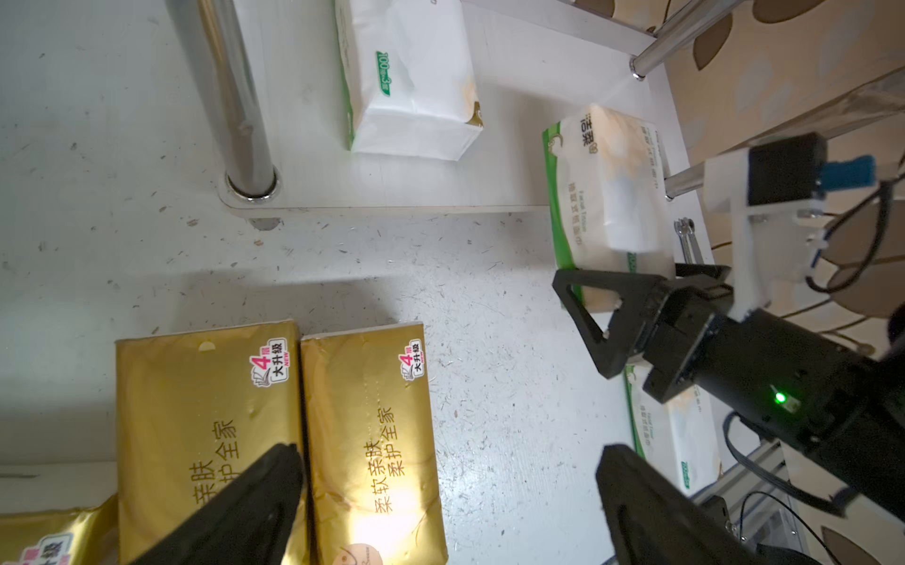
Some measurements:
(1) How much should the claw move across and up or down to aim at the white pack (cm)?
Solution: Right 10.3 centimetres / up 4.2 centimetres.
(2) What depth would a depth sensor at the camera report for the white pack (cm)?
Solution: Around 20.8 centimetres.
